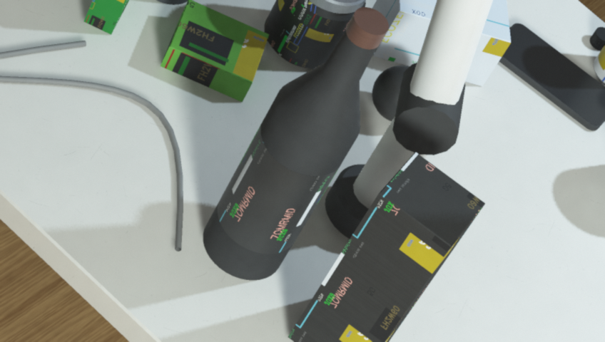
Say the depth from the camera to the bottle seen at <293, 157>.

1.6 metres, roughly.

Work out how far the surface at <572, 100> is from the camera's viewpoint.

2.1 metres from the camera.

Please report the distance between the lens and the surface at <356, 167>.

Close to 1.8 metres.

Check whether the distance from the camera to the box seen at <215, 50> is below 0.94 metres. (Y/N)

N

